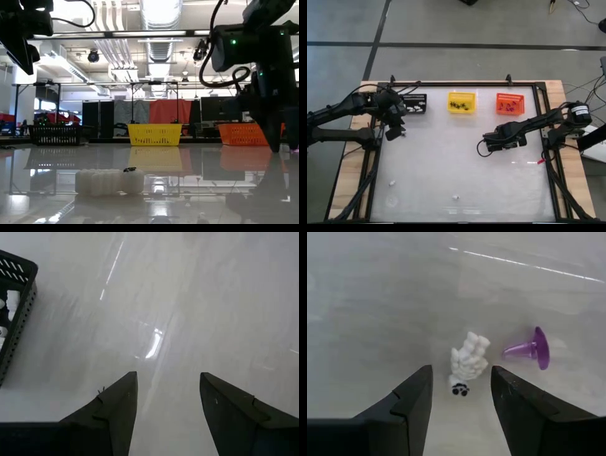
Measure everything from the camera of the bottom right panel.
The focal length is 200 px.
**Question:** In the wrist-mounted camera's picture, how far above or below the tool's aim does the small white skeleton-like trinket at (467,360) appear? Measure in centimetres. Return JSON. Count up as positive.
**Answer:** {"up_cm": 1.4}

